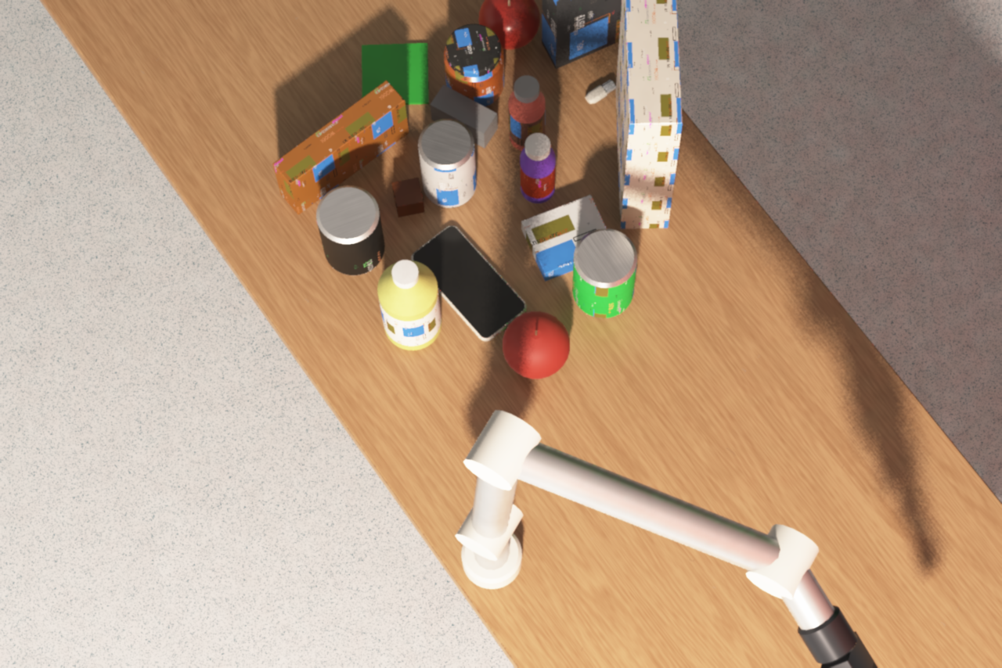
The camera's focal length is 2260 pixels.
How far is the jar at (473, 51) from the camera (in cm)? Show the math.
True span ~ 9.4 cm
Edges: (473, 24), (473, 100)
Span in the image = 100 - 24 = 76 px
Distance = focal length * true span / span in the image = 2260 * 9.4 / 76 = 279.5 cm
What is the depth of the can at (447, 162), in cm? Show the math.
True span ~ 6.3 cm
Edges: (420, 165), (474, 161)
Span in the image = sqrt((474 - 420)**2 + (165 - 161)**2) = 54 px
Distance = focal length * true span / span in the image = 2260 * 6.3 / 54 = 263.7 cm
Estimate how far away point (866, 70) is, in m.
3.536
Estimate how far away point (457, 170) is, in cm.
265.4
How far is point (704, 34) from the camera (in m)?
3.563
